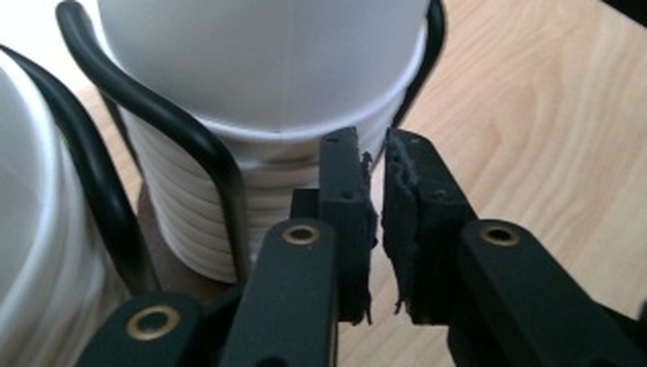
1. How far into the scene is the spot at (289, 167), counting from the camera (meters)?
0.098 meters
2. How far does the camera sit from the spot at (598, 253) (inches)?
9.6 inches
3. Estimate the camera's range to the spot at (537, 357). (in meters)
0.050 meters
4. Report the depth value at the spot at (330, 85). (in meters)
0.095 meters
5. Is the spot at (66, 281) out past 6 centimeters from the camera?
yes
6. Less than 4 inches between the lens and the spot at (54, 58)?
no
